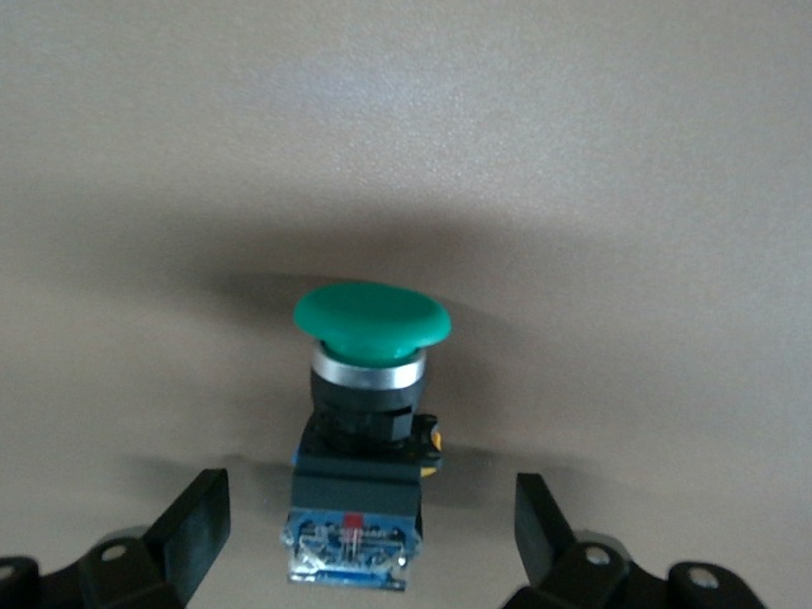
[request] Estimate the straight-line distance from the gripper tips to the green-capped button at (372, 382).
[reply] 64 millimetres
